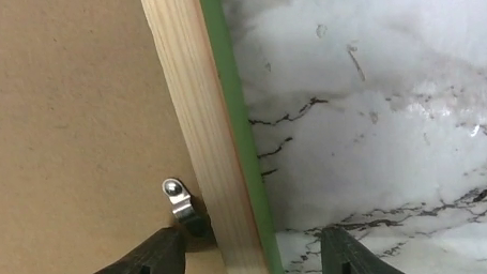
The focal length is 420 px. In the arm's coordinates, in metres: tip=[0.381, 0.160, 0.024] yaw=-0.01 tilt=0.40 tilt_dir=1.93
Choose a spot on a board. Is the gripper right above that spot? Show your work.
Board: pixel (33, 84)
Going straight down, the gripper lands at: (253, 237)
Error right in the picture ≈ -0.072 m
Error up in the picture ≈ 0.052 m
Picture right, in the arm's axes = (cos(yaw), sin(yaw)) = (cos(-0.01), sin(-0.01)) = (1.000, -0.010)
Picture up, in the arm's axes = (-sin(yaw), cos(yaw)) = (0.010, 1.000)
Move = error right × picture right + error up × picture up = -0.072 × (1.000, -0.010) + 0.052 × (0.010, 1.000) = (-0.071, 0.053) m
New position = tip + move = (0.381, 0.160) + (-0.071, 0.053) = (0.310, 0.213) m
Length of the move = √((-0.071)² + 0.053²) = 0.089 m
Lined up (within 0.02 m)? 0.089 ≥ 0.02, so no
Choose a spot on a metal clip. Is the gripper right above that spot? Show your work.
Metal clip: pixel (179, 197)
Going straight down, the gripper lands at: (253, 237)
Error right in the picture ≈ -0.027 m
Error up in the picture ≈ 0.013 m
Picture right, in the arm's axes = (cos(yaw), sin(yaw)) = (cos(-0.01), sin(-0.01)) = (1.000, -0.010)
Picture up, in the arm's axes = (-sin(yaw), cos(yaw)) = (0.010, 1.000)
Move = error right × picture right + error up × picture up = -0.027 × (1.000, -0.010) + 0.013 × (0.010, 1.000) = (-0.027, 0.013) m
New position = tip + move = (0.381, 0.160) + (-0.027, 0.013) = (0.354, 0.173) m
Length of the move = √((-0.027)² + 0.013²) = 0.030 m
Lined up (within 0.02 m)? 0.030 ≥ 0.02, so no
